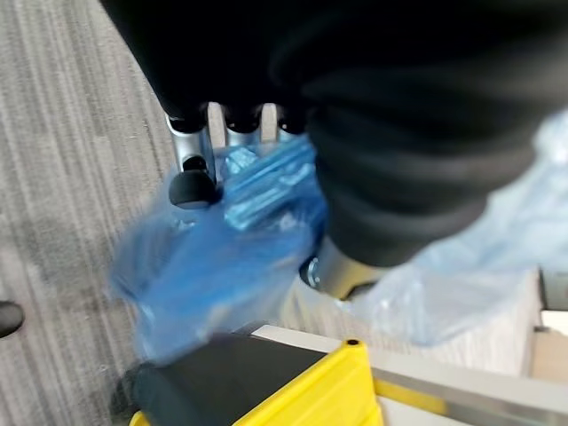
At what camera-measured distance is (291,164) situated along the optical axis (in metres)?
0.132

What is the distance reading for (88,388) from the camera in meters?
0.497

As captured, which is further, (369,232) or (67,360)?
(67,360)

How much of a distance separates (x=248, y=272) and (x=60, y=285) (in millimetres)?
533

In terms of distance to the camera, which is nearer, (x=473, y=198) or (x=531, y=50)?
(x=531, y=50)

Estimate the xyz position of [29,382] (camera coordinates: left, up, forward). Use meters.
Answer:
(0.426, -0.252, 0.450)

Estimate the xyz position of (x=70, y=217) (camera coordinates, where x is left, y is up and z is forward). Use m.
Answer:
(0.401, 0.020, 0.509)

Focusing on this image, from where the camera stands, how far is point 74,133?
0.518m

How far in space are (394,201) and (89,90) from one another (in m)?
0.677

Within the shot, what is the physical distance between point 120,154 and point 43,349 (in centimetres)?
37.1

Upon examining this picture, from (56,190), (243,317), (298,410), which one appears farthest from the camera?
(56,190)

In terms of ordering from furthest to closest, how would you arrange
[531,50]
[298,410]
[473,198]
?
1. [298,410]
2. [473,198]
3. [531,50]

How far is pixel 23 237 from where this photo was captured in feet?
1.531

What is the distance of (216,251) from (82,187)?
529mm

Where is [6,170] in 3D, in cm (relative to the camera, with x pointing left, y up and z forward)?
(47.1, 9.7, 45.8)

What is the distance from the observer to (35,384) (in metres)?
0.453

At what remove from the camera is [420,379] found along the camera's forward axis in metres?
0.473

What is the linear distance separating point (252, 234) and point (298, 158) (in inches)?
1.67

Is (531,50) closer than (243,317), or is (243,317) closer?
(531,50)

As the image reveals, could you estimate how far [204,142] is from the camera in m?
0.137

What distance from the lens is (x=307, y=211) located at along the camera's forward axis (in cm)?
12.3

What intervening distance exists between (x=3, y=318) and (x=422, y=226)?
2.066ft

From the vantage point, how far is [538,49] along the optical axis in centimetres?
3.9
